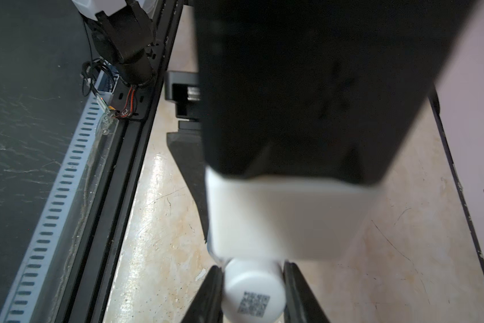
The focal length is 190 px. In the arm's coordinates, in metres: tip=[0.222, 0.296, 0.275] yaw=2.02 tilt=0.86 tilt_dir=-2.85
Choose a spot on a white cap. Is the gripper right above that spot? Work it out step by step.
White cap: at (253, 295)
Going straight down, the gripper lands at: (252, 275)
Error right in the image: about -0.002 m
Error up in the image: about -0.007 m
Image right, in the arm's axes = (cos(yaw), sin(yaw)) = (cos(2.02), sin(2.02)) = (-0.434, 0.901)
Image up, in the arm's axes = (-sin(yaw), cos(yaw)) = (-0.901, -0.434)
Move = error right * image right + error up * image up = -0.002 * (-0.434, 0.901) + (-0.007) * (-0.901, -0.434) = (0.007, 0.001) m
Goal = tip + move = (0.222, 0.296) + (0.007, 0.001) = (0.229, 0.297) m
Distance to move = sqrt(0.007^2 + 0.001^2) = 0.007 m
Lined up (within 0.02 m)? 0.007 < 0.02, so yes
